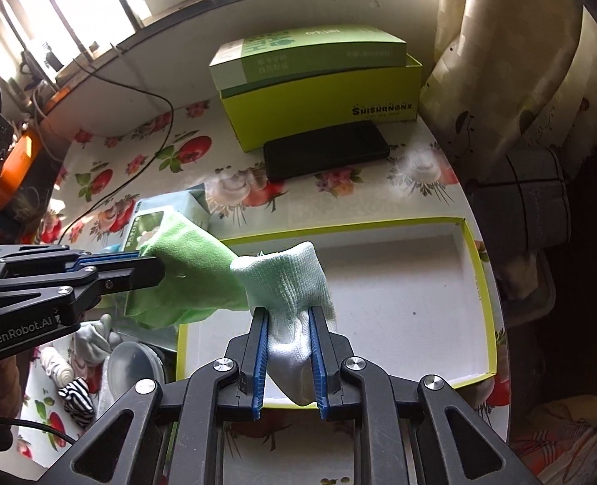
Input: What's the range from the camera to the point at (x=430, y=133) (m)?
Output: 0.318 m
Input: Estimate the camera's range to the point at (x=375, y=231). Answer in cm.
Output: 23.6 cm
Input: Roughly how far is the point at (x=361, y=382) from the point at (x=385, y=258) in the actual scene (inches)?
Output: 7.4 in
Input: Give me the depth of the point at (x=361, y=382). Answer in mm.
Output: 70 mm
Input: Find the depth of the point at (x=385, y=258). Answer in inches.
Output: 9.6 in
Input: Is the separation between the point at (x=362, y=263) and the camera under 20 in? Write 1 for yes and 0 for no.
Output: 1
